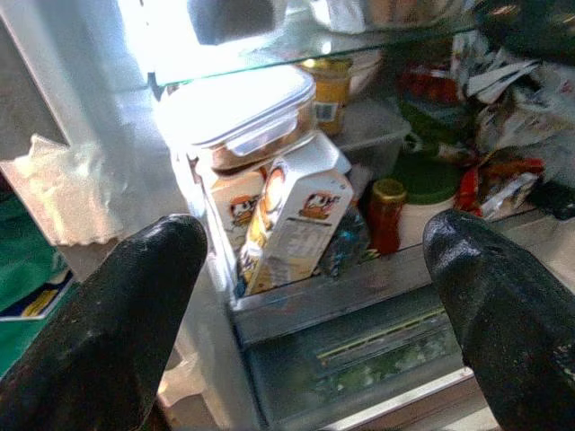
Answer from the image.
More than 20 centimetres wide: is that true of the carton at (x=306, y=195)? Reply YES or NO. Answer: NO
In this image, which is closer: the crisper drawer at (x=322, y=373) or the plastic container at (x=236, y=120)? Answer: plastic container
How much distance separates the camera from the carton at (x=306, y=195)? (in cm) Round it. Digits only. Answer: 35
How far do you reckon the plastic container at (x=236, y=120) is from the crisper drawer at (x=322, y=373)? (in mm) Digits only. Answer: 318
